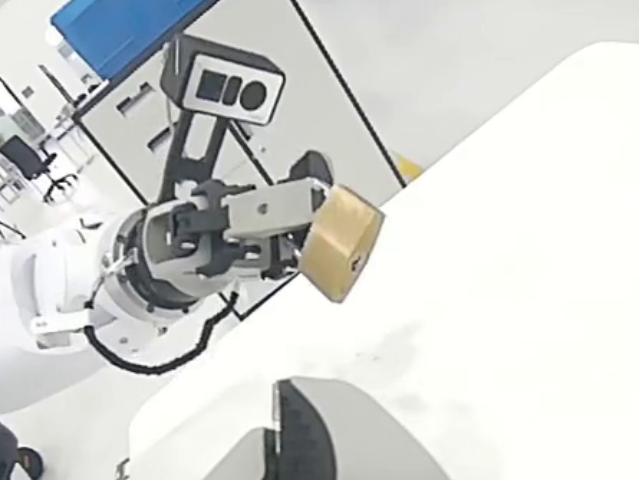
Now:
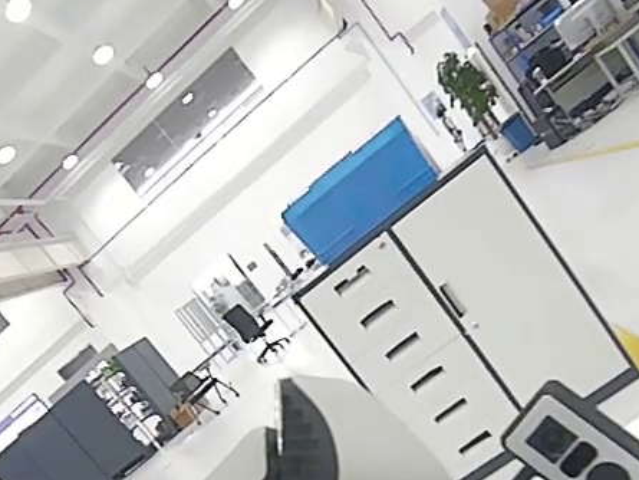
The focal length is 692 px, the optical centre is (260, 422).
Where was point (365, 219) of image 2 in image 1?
[145, 29]
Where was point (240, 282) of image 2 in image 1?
[15, 110]
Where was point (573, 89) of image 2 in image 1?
out of view
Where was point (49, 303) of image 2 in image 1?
out of view
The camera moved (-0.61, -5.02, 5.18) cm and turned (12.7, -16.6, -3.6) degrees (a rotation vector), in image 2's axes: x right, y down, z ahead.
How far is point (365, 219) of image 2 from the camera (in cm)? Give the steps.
Same point in image 1: (145, 29)
Lens distortion: too large to triangulate
Depth ≈ 224.5 cm
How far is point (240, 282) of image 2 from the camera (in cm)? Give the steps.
Same point in image 1: (15, 110)
Lens distortion: too large to triangulate
Depth ≈ 683.9 cm
